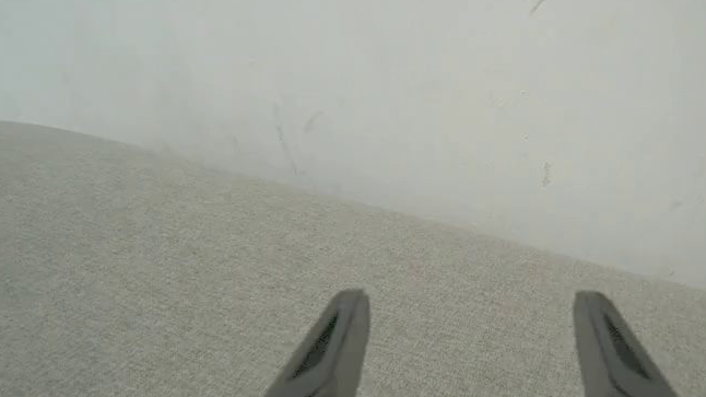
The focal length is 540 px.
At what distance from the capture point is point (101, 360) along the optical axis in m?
0.23

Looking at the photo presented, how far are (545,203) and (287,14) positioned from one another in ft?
0.92

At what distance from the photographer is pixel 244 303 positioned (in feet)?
0.84

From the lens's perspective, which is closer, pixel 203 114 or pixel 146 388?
pixel 146 388

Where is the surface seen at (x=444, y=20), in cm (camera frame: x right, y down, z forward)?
(7.2, -14.0, 43.2)

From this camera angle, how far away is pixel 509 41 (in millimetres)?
409

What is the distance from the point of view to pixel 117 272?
0.28 metres

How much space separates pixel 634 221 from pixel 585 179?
54mm

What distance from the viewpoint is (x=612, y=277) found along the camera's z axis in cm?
29.1

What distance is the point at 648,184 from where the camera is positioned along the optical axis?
39.4cm

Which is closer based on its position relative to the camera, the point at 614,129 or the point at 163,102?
the point at 614,129

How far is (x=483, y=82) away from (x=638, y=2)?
131mm

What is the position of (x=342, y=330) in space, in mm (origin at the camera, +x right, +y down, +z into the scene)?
(-2, 24, 98)

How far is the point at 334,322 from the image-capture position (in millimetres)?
100

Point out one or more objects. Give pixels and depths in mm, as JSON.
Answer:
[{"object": "pale wall", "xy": [477, 8], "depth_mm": 414}]

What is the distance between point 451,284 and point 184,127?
44.9 cm

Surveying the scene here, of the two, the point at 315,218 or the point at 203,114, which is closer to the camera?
the point at 315,218

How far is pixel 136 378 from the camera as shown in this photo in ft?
0.70
